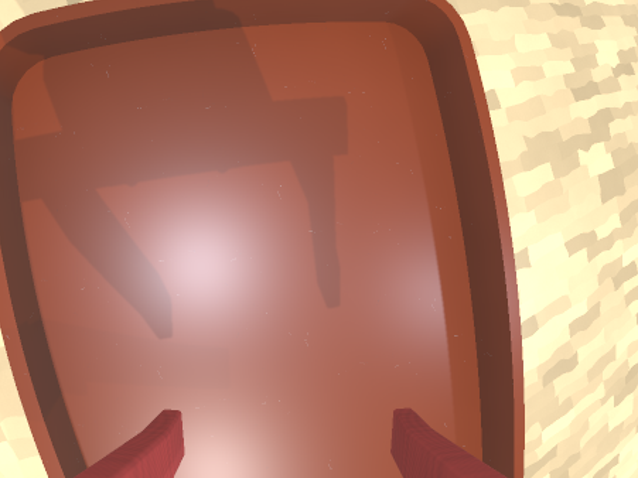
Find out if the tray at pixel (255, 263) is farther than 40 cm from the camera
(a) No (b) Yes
(a)
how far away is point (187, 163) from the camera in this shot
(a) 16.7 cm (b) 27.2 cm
(a)
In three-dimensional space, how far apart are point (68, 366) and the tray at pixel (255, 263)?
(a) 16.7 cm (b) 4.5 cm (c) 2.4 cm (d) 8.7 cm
(d)
